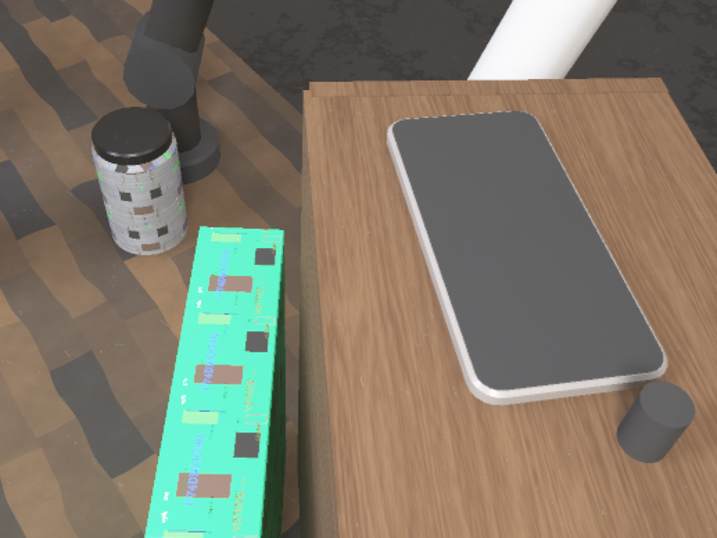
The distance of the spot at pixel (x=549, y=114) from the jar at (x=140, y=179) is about 48 centimetres.
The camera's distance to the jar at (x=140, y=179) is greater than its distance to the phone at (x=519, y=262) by 45 centimetres.
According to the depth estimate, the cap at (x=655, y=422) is 25 centimetres from the camera.
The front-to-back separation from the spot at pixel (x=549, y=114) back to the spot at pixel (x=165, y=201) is 41 centimetres.
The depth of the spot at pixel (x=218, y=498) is 37 centimetres.
